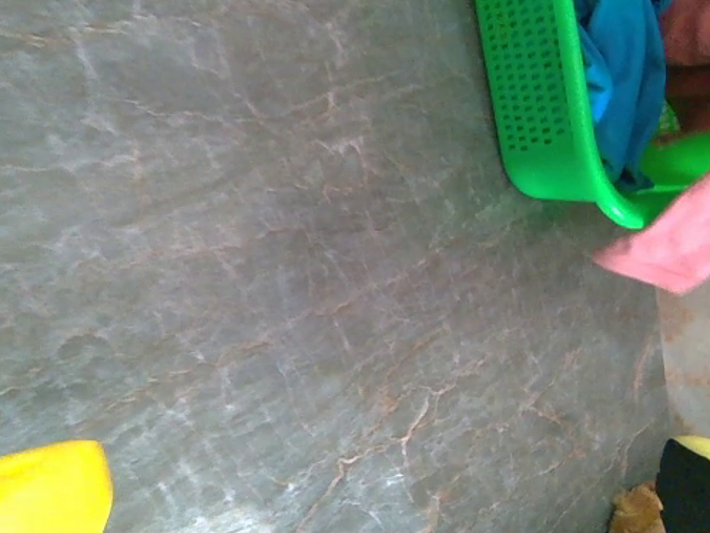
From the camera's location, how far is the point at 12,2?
24.9 cm

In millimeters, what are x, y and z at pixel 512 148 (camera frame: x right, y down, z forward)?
(115, -86, 405)

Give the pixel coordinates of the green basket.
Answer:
(535, 73)

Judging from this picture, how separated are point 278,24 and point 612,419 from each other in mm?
424

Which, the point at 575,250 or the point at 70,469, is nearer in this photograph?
the point at 70,469

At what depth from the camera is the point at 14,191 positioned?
24.6cm

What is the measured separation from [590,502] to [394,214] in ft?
1.017

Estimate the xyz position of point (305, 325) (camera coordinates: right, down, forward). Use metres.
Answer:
(-0.028, 0.034, 0.323)

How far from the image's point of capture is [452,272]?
391mm

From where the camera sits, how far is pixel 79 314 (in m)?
0.258

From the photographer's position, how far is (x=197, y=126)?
29.4 cm

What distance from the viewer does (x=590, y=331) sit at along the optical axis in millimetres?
481

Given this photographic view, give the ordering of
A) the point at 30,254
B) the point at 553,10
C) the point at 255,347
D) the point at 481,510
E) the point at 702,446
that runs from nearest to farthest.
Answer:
the point at 702,446 < the point at 30,254 < the point at 255,347 < the point at 553,10 < the point at 481,510

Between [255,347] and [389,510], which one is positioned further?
[389,510]

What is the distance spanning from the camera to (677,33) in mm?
376

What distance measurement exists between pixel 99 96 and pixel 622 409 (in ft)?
1.582

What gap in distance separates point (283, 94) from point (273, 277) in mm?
105

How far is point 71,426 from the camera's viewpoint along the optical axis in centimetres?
25.4
